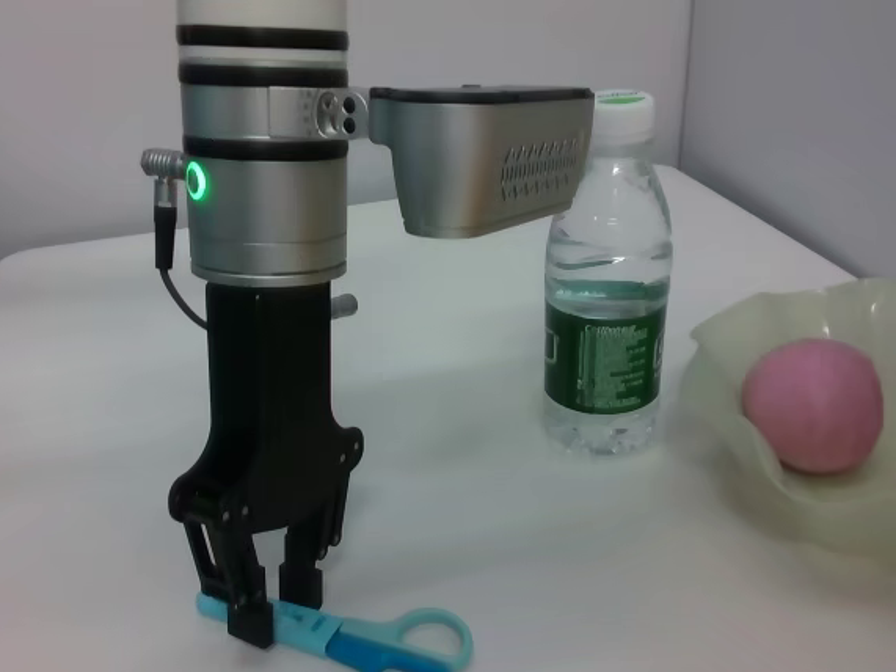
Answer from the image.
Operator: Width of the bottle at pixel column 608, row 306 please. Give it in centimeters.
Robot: 6.0 centimeters
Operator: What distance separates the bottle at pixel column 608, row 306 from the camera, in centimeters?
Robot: 45.5 centimeters
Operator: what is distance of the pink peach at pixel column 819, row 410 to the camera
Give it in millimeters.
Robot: 448 millimeters
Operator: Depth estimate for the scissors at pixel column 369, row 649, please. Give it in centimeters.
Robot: 38.9 centimeters
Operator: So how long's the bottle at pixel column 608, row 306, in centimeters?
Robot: 18.0 centimeters
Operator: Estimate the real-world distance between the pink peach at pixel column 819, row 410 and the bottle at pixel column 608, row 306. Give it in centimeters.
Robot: 10.9 centimeters
